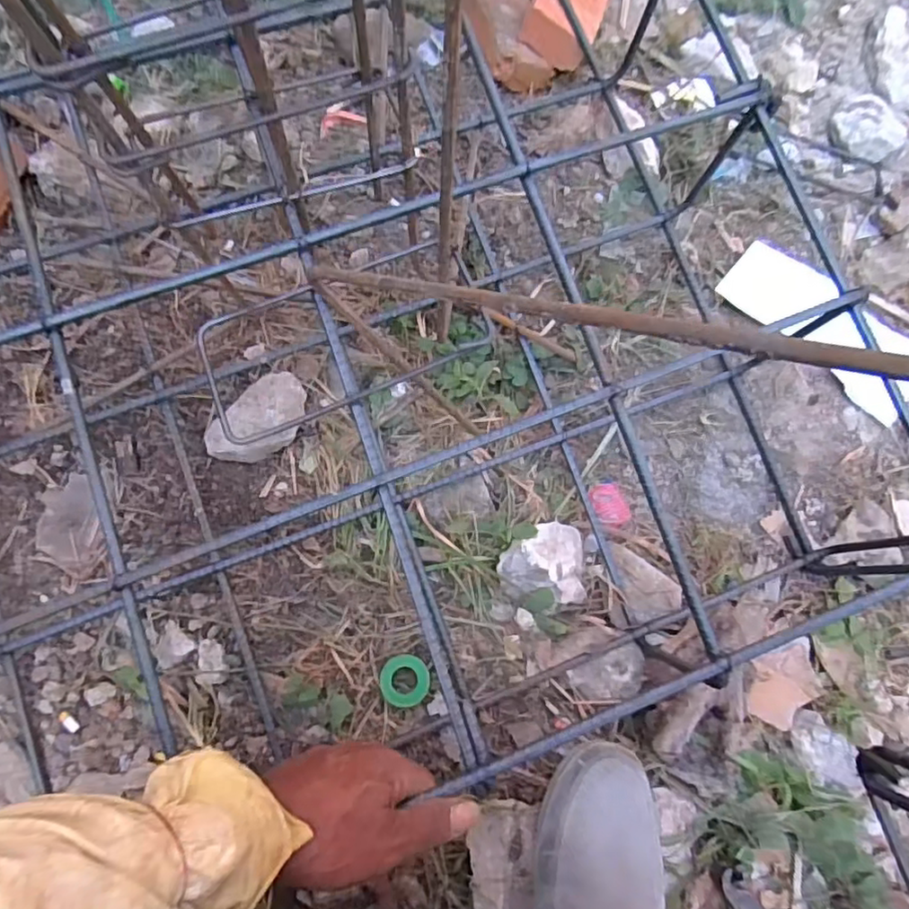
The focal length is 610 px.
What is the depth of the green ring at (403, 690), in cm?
56.2
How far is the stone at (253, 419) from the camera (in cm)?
61.1
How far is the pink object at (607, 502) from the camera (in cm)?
62.5
